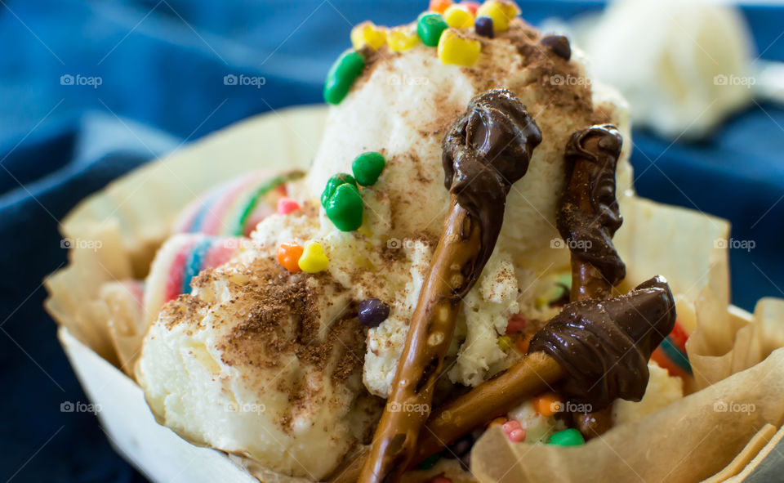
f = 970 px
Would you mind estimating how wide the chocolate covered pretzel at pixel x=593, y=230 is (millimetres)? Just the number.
10
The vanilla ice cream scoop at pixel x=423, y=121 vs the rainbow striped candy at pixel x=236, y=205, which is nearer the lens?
vanilla ice cream scoop
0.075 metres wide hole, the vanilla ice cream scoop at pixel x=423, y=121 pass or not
yes
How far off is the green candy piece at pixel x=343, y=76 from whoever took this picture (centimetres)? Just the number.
17.5
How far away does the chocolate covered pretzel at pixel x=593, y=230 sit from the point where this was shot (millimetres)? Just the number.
158
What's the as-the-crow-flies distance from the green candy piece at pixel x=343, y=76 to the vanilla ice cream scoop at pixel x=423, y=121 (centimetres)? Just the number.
1.9
